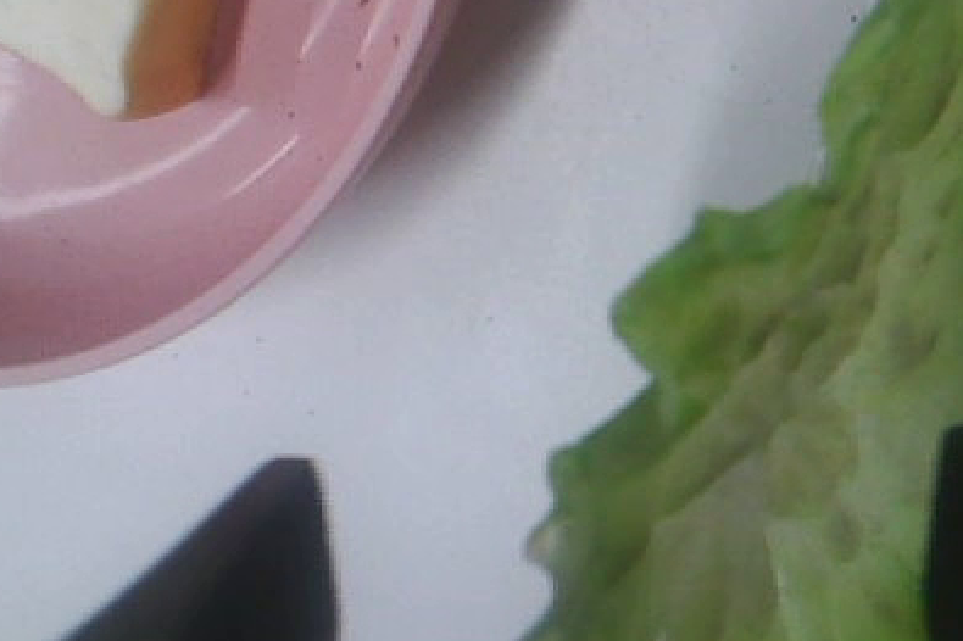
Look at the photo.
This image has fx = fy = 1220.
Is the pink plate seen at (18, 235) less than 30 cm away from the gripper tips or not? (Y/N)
Y
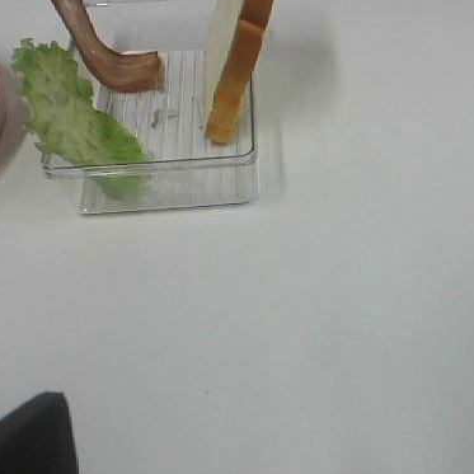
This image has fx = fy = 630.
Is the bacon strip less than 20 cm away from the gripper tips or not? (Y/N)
N
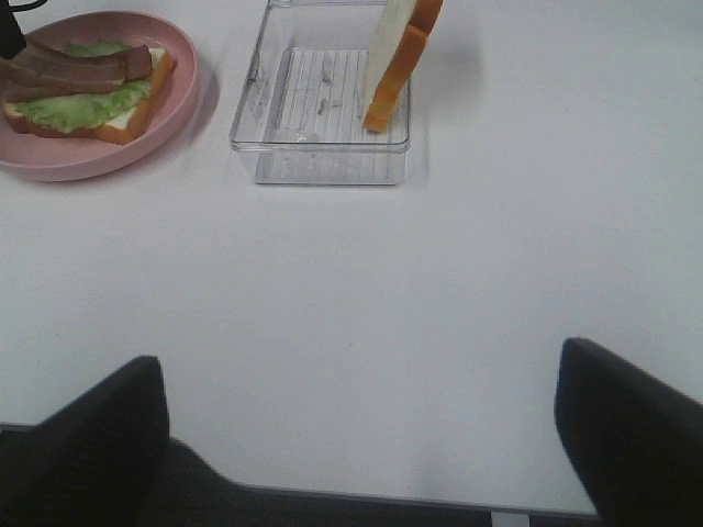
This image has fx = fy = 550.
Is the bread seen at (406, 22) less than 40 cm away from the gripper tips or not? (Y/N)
Y
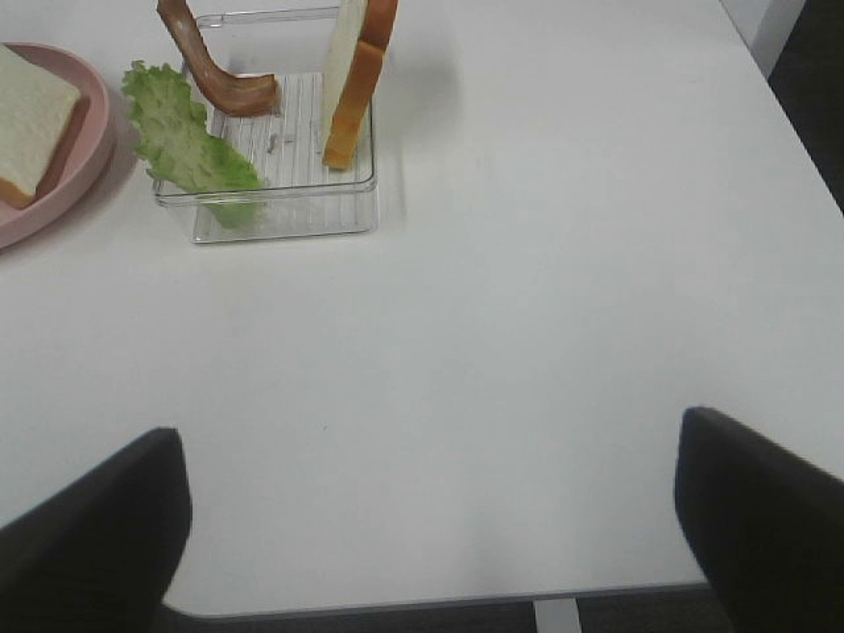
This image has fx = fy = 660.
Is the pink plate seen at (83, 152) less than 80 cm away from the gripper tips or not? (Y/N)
Y
